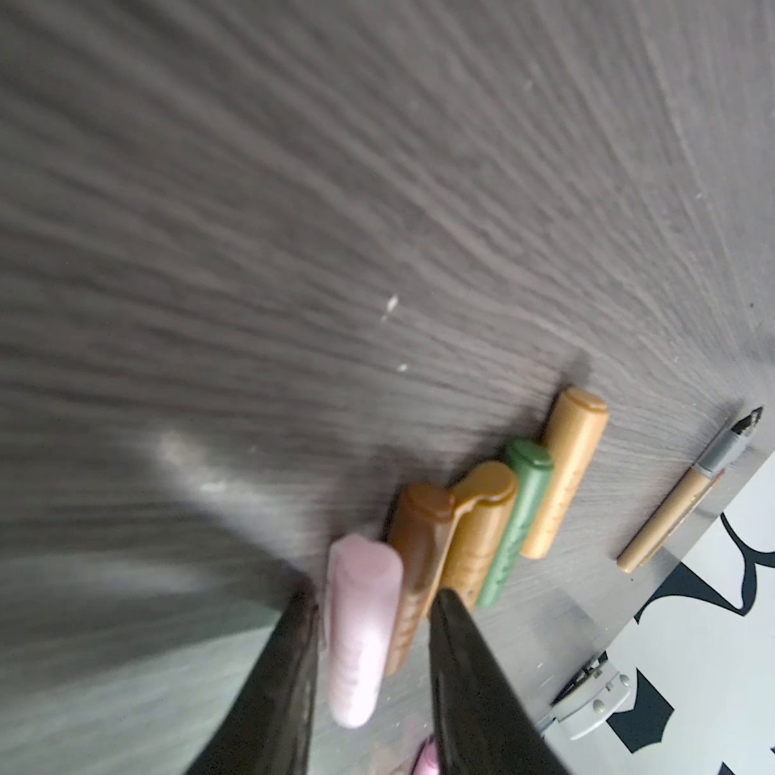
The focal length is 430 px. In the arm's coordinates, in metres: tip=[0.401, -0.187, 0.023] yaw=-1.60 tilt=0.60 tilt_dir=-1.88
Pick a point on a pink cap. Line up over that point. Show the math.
Pink cap: pixel (356, 661)
Where the gripper would land: (367, 620)
Error right in the picture ≈ -0.005 m
Error up in the picture ≈ -0.004 m
Picture right, in the arm's axes = (cos(yaw), sin(yaw)) = (cos(-1.60), sin(-1.60)) = (-0.029, -1.000)
Picture up, in the arm's axes = (-sin(yaw), cos(yaw)) = (1.000, -0.029)
Move = error right × picture right + error up × picture up = -0.005 × (-0.029, -1.000) + (-0.004) × (1.000, -0.029) = (-0.004, 0.005) m
New position = tip + move = (0.401, -0.187) + (-0.004, 0.005) = (0.397, -0.182) m
Length of the move = √((-0.004)² + 0.005²) = 0.006 m
Lined up to begin with (within 0.02 m)? 0.006 < 0.02, so yes
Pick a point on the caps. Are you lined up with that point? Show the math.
Caps: pixel (480, 530)
Where the gripper would land: (367, 620)
Error right in the picture ≈ 0.032 m
Error up in the picture ≈ 0.006 m
Picture right, in the arm's axes = (cos(yaw), sin(yaw)) = (cos(-1.60), sin(-1.60)) = (-0.029, -1.000)
Picture up, in the arm's axes = (-sin(yaw), cos(yaw)) = (1.000, -0.029)
Move = error right × picture right + error up × picture up = 0.032 × (-0.029, -1.000) + 0.006 × (1.000, -0.029) = (0.005, -0.032) m
New position = tip + move = (0.401, -0.187) + (0.005, -0.032) = (0.406, -0.219) m
Length of the move = √(0.005² + (-0.032)²) = 0.032 m
Lined up (within 0.02 m)? 0.032 ≥ 0.02, so no
